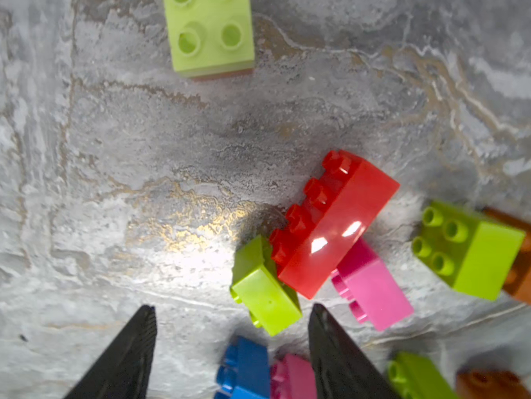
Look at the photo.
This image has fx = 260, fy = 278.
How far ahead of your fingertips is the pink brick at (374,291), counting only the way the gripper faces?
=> roughly 23 mm
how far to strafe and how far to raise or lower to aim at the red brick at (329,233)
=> right by 41 mm / up by 13 mm
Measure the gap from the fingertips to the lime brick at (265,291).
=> roughly 32 mm
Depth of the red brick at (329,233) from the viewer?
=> roughly 117 mm
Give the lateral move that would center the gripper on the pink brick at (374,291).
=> right by 64 mm
